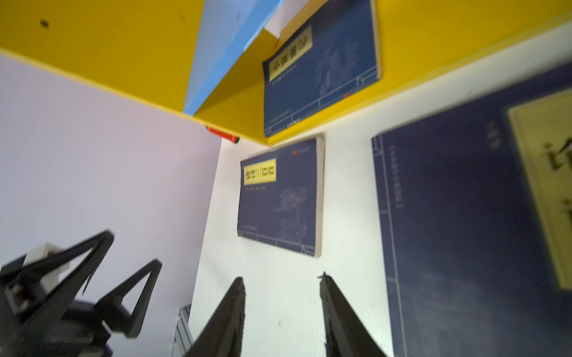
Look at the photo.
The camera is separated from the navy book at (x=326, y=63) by 233 mm.
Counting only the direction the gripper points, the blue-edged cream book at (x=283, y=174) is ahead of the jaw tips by 191 mm.
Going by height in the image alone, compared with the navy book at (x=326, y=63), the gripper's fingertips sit lower.
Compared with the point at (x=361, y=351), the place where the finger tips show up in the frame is higher.
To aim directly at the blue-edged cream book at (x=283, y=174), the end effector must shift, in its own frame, down.
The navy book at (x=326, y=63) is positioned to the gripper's right.
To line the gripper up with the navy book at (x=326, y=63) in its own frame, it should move 52 mm right and 92 mm up.
